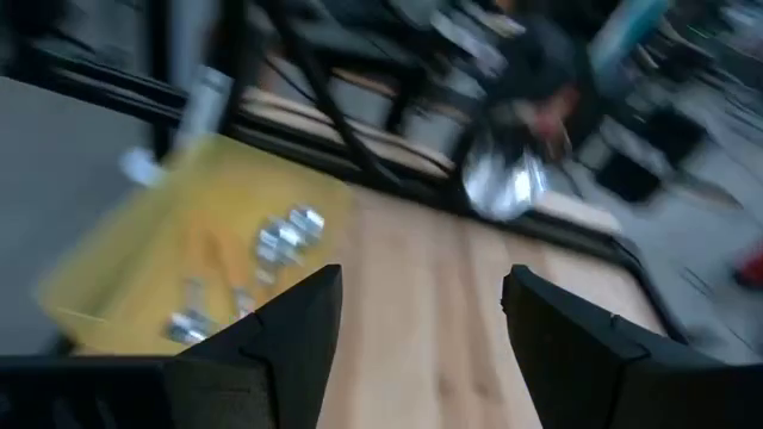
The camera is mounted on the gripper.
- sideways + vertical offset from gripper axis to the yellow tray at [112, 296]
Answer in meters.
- 0.258 m to the left, then 0.132 m down
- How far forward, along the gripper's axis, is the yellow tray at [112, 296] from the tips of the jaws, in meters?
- ~0.204 m
